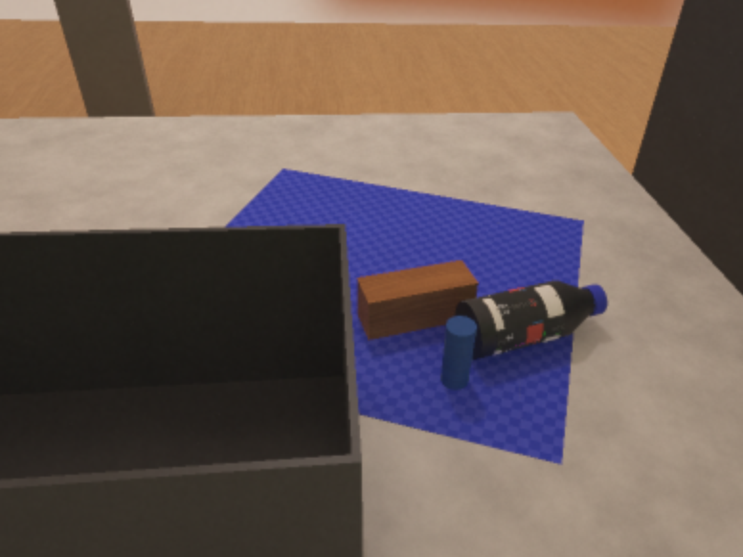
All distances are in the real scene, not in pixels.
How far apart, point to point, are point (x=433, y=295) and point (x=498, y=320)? about 70 mm
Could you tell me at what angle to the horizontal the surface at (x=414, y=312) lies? about 90°
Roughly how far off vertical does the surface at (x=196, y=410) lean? about 90°
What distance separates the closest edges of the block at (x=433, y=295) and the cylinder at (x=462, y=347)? about 58 mm
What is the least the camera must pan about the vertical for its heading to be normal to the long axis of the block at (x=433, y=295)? about 17°
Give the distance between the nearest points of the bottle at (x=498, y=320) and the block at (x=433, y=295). about 13 mm
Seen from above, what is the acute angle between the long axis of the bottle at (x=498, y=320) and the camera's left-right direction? about 19°
